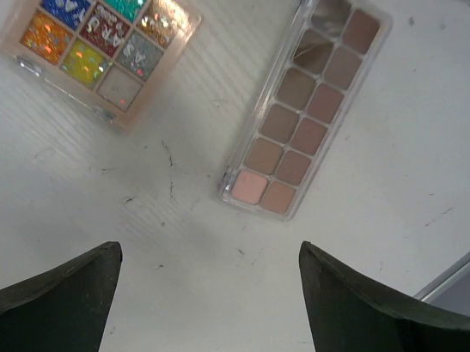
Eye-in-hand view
Which direction in the image should the long nude palette at [306, 106] move to be in line with the gripper? Select right or left.
1) right
2) left
-> 2
Must the multicolour palette at [99, 47] go left or right to be in the horizontal centre of the picture?
1) left
2) right
-> 2
Image-space vertical direction needed to move the long nude palette at [306, 106] onto the multicolour palette at [99, 47]: up or down?
1) down
2) up
-> 2
Quick check: if the gripper pushes 5.9 centimeters straight ahead, do the fingertips stop short of the multicolour palette at [99, 47]?
1) Yes
2) No
-> 1
